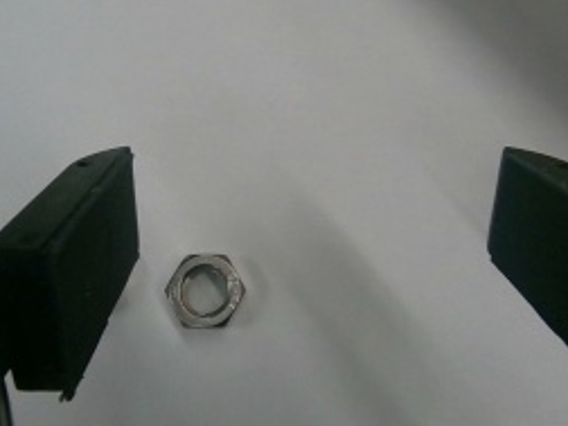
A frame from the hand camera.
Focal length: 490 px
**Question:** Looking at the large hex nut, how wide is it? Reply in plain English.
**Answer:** About 0.023 m across.

